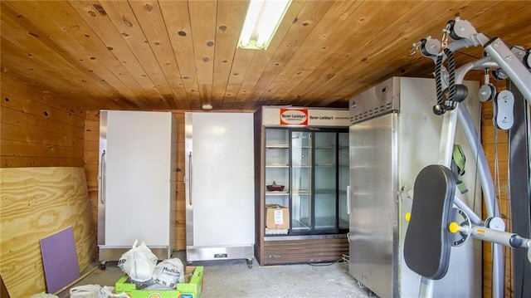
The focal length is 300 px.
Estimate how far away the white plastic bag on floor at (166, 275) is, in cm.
239.6
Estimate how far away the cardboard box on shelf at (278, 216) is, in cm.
368.4
